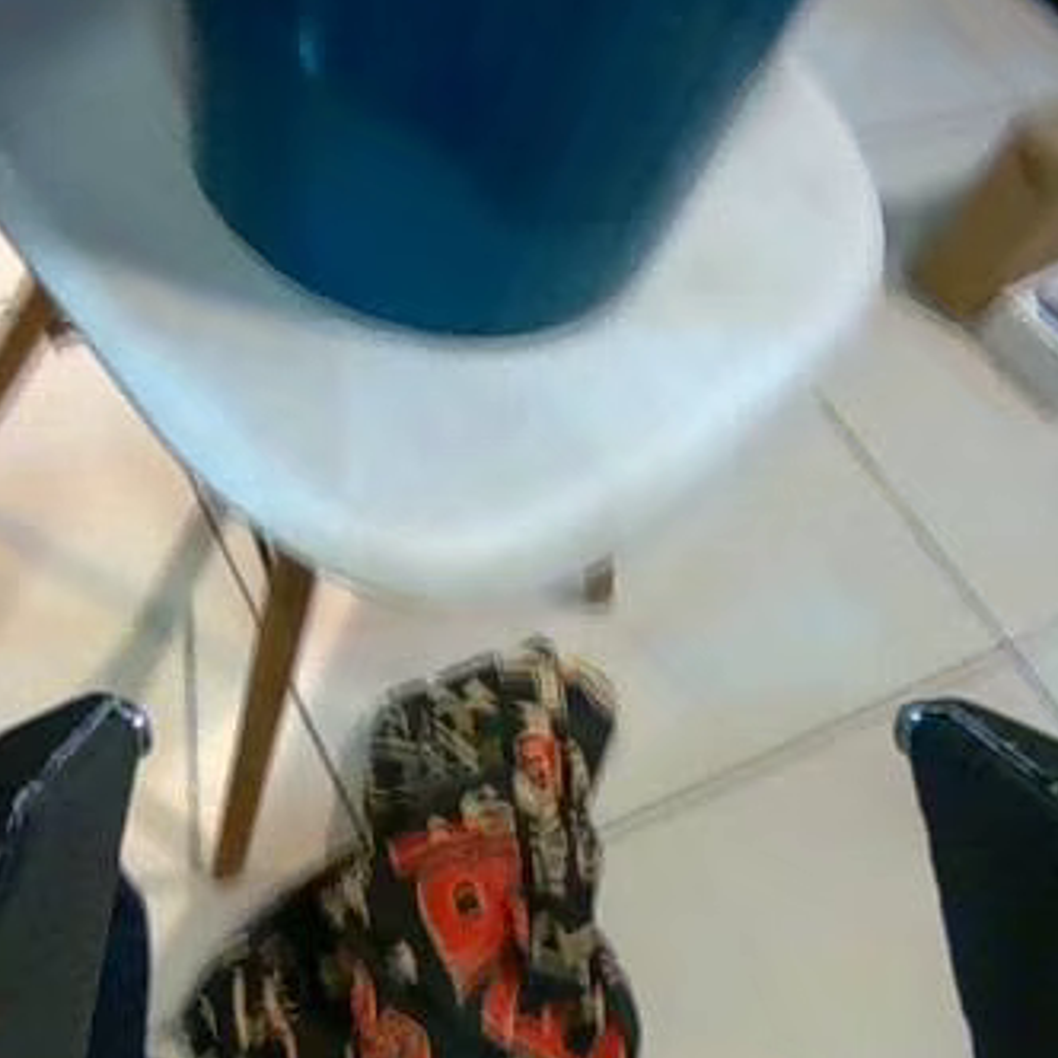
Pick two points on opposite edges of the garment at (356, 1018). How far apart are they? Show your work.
Real size ≈ 25.9 cm
Edge pixels: (192, 1036), (626, 989)
Size in the image = √((626 - 192)² + (1036 - 989)²) = 437 px
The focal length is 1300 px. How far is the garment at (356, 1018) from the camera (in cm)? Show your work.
Depth = focal length × real size / size in the image = 1300 × 25.9 / 437 = 77.0 cm
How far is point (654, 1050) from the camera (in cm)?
81.5
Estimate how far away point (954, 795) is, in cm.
10.6
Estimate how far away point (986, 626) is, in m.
1.06
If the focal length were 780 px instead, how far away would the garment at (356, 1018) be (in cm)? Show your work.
Depth = focal length × real size / size in the image = 780 × 25.9 / 437 = 46.2 cm
